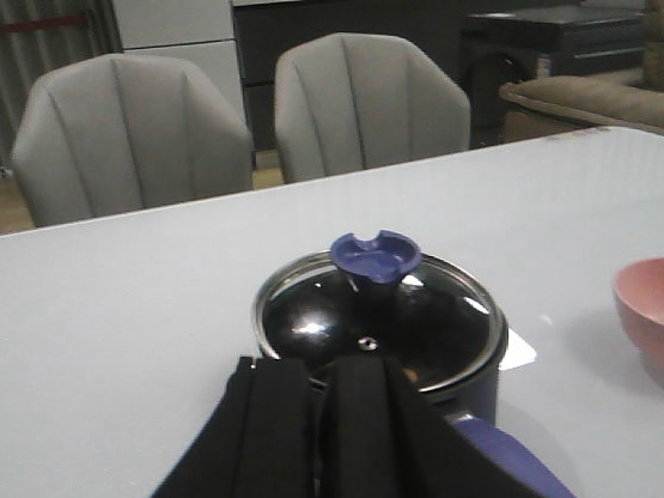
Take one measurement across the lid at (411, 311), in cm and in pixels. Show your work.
True span ≈ 17.0 cm
Endpoints: (257, 299), (502, 319)
Span in pixels = sqrt((502 - 257)^2 + (319 - 299)^2) = 246 px
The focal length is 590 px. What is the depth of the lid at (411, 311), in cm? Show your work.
Distance = focal length * true span / span in pixels = 590 * 17.0 / 246 = 40.8 cm
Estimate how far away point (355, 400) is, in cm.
10.4
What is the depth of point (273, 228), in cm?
79.2
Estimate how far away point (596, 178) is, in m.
0.874
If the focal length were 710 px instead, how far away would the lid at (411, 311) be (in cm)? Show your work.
Distance = focal length * true span / span in pixels = 710 * 17.0 / 246 = 49.1 cm
